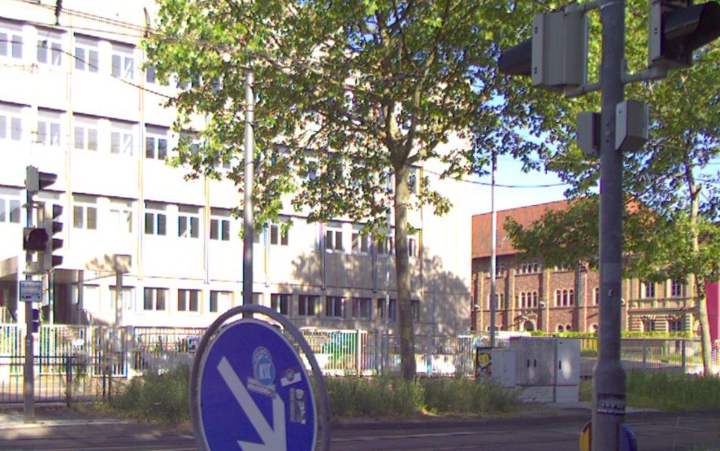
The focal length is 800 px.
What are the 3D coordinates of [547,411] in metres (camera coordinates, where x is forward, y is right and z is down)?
(16.73, 3.75, 3.64)

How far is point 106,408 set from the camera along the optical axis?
13917 millimetres

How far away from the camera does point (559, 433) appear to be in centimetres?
1406

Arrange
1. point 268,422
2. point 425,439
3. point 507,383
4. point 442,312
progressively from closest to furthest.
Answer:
point 268,422 → point 425,439 → point 507,383 → point 442,312

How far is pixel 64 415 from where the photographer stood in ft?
42.0

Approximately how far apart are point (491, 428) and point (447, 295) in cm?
5113

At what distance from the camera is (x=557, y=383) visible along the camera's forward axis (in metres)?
20.4

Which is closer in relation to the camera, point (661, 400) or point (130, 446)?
point (130, 446)

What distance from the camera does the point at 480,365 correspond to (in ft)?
67.3

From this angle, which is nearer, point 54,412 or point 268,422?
point 268,422

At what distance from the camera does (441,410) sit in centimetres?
1574

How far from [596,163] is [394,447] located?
8.04 m

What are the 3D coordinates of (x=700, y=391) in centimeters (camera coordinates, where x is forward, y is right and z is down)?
(2086, 820, 397)

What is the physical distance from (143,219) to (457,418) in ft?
155

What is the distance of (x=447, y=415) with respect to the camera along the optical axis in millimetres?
15149

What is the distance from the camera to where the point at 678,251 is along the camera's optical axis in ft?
88.0

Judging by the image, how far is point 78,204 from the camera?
5148cm

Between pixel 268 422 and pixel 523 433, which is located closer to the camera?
pixel 268 422

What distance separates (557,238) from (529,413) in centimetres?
1381

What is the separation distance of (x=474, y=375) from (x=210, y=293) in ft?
142

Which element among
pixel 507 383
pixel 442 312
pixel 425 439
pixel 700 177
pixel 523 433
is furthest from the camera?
pixel 442 312

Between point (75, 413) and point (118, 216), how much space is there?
1459 inches

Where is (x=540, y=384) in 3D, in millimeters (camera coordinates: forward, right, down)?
(19980, 4300, 3718)
